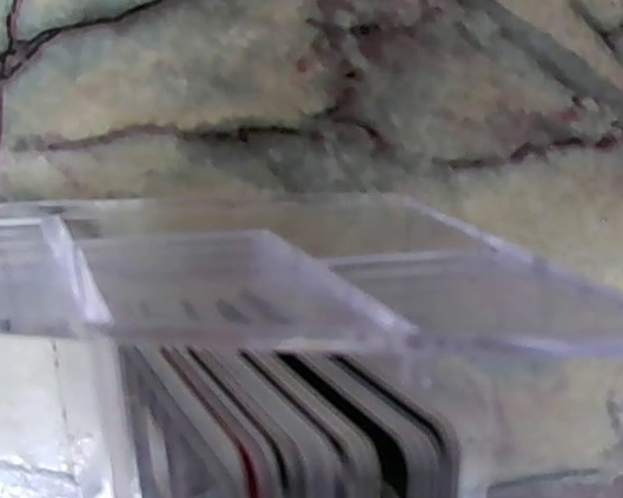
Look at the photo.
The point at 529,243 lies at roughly 14 centimeters from the camera.
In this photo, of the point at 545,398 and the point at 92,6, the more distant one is the point at 545,398.
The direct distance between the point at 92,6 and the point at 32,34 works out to 1 centimeter.
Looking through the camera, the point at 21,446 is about 13 centimeters away.
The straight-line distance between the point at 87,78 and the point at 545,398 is 10 centimeters.
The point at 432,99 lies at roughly 13 centimeters from the camera.
